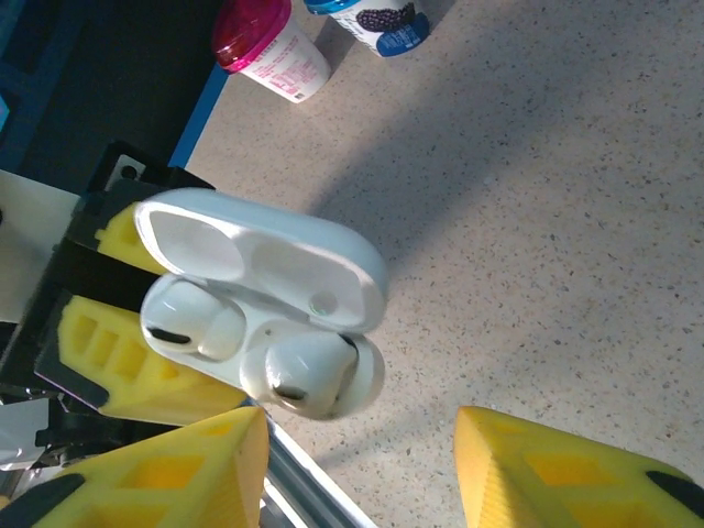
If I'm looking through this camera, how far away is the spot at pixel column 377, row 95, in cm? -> 44.4 centimetres
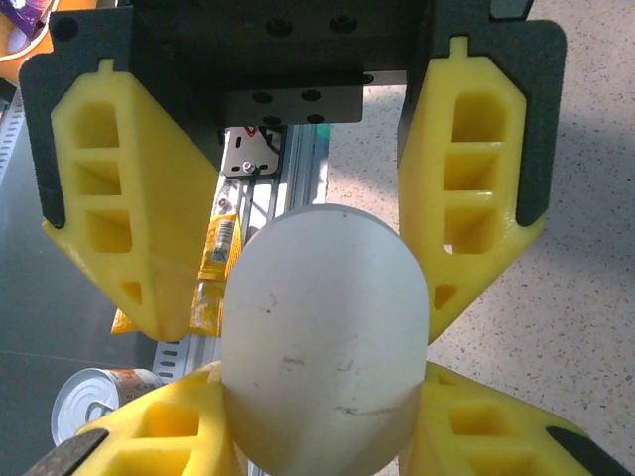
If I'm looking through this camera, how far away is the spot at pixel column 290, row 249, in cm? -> 7.0 centimetres
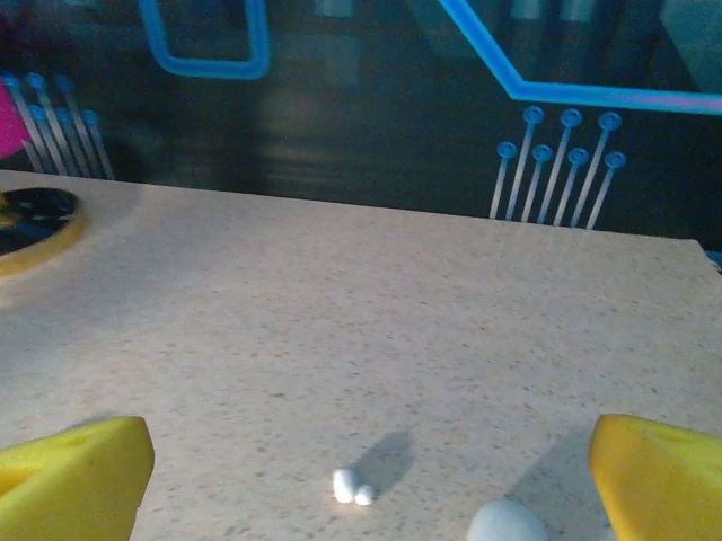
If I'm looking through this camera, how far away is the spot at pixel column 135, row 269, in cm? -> 44.4 centimetres
